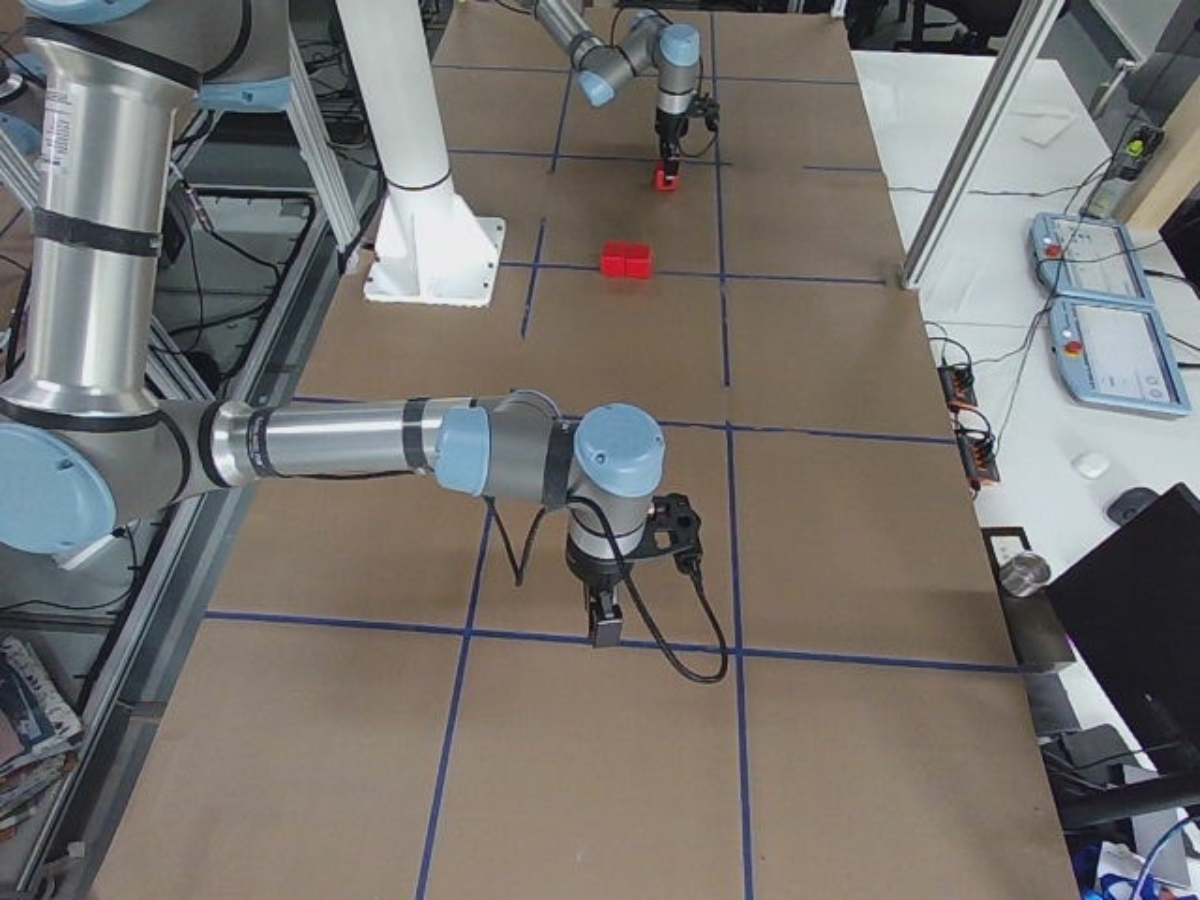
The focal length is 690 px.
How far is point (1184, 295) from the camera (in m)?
1.585
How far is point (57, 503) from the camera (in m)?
0.567
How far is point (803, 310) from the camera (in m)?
1.406
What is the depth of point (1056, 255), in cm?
161.0
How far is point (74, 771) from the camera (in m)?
1.589
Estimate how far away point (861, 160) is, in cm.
170.8
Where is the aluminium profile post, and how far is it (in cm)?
(1035, 29), 101.5 cm
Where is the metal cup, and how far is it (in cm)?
(1022, 574), 108.6 cm
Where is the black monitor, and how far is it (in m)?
(1133, 602), 0.855 m
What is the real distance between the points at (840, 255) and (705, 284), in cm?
31.5
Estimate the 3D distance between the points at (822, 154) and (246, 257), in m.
2.021
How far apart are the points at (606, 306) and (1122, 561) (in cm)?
94.0
